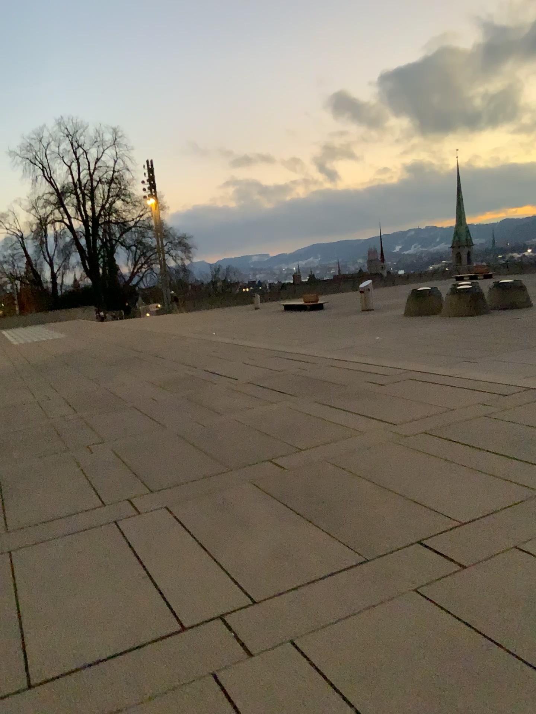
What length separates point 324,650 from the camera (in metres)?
2.70

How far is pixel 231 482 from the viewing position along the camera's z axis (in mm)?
4973

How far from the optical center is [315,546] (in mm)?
3707

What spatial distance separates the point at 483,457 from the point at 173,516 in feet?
8.18

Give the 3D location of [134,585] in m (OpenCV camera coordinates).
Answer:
(-0.78, 1.39, 3.48)

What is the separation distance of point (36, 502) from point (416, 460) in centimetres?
318

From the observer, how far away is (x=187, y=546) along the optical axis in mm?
3904

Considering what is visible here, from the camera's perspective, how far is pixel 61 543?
4.13 m

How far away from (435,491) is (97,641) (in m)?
2.51

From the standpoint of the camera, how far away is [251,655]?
2729mm

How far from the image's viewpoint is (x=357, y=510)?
417 centimetres

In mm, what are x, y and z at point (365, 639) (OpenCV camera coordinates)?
(458, 1342, 2750)

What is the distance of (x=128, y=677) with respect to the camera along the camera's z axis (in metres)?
2.68

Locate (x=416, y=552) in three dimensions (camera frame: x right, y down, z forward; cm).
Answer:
(88, 120, 349)

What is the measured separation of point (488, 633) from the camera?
2.69 m
